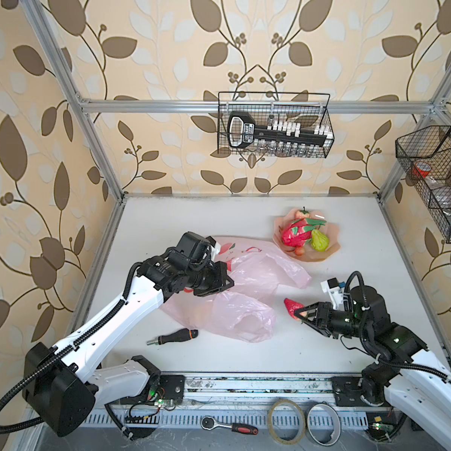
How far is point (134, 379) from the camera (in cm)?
60.1
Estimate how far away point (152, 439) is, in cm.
69.2
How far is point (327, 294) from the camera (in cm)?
73.5
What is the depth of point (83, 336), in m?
0.425
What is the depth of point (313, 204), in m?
1.211
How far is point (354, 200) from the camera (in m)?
1.206
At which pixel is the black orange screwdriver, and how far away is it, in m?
(183, 335), 0.830 m
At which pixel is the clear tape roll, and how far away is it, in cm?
(301, 430), 68.0 cm
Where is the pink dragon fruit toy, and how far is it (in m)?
(297, 233), 0.978 m
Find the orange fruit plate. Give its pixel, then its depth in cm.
(280, 221), 108.2 cm
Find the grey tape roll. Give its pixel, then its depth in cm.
(335, 433), 69.2 cm
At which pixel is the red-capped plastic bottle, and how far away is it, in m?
(441, 193), 0.720 m
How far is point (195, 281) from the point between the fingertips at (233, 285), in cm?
15.8
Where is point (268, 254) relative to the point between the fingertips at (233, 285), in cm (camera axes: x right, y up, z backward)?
10.9, 7.6, -9.0
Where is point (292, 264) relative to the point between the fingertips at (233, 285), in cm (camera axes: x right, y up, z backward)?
18.0, 4.5, -8.9
